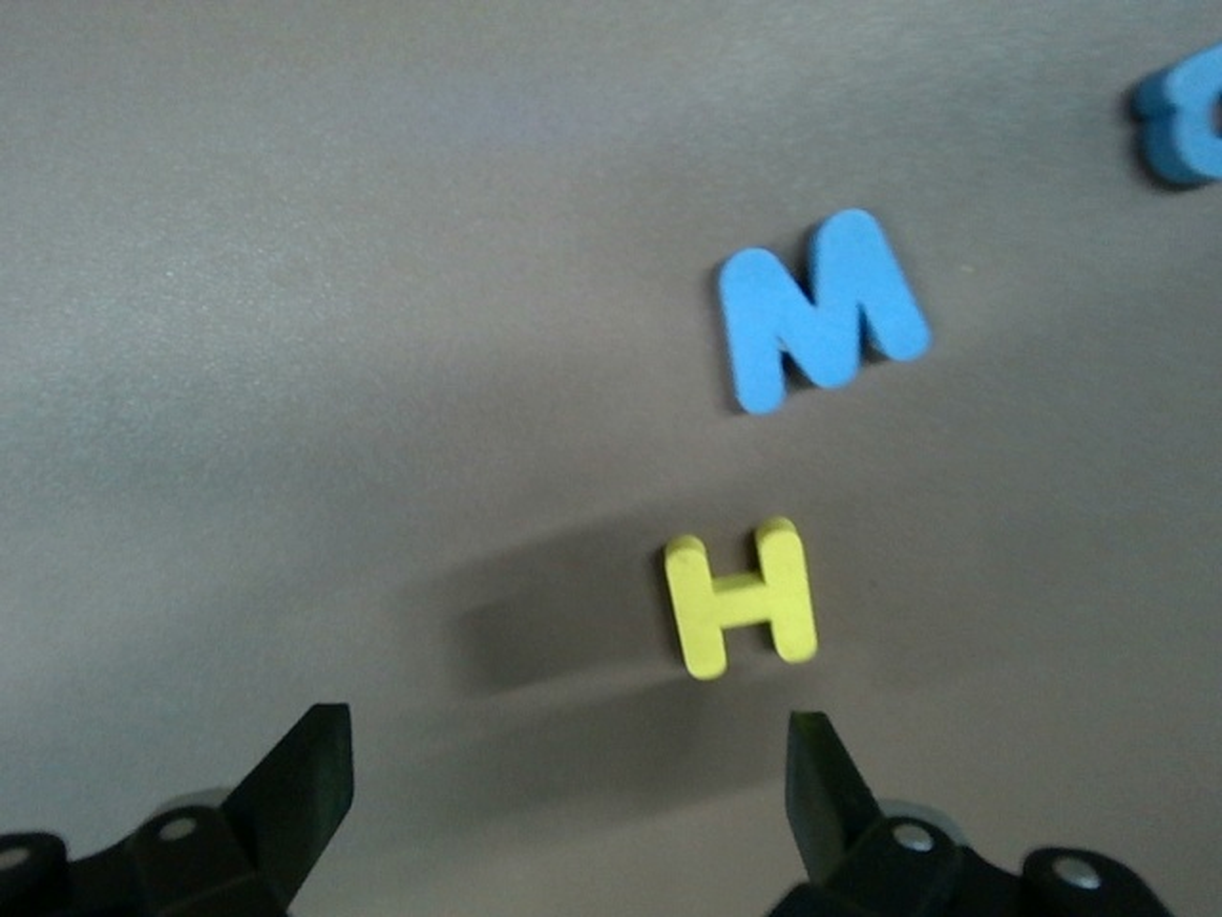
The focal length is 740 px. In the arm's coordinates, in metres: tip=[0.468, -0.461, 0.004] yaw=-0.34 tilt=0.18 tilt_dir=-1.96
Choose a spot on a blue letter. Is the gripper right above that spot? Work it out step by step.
Blue letter: at (863, 295)
Spot straight below the gripper: (574, 713)
Offset right in the picture ~ 0.059 m
Offset up in the picture ~ 0.097 m
Picture right, in the arm's axes = (cos(yaw), sin(yaw)) = (cos(-0.34), sin(-0.34)) = (0.943, -0.333)
Picture up, in the arm's axes = (-sin(yaw), cos(yaw)) = (0.333, 0.943)
Move = offset right * picture right + offset up * picture up = 0.059 * (0.943, -0.333) + 0.097 * (0.333, 0.943) = (0.088, 0.072) m
New position = tip + move = (0.468, -0.461) + (0.088, 0.072) = (0.556, -0.389) m
Distance to move = sqrt(0.088**2 + 0.072**2) = 0.114 m
Lined up (within 0.02 m)? 0.114 >= 0.02, so no
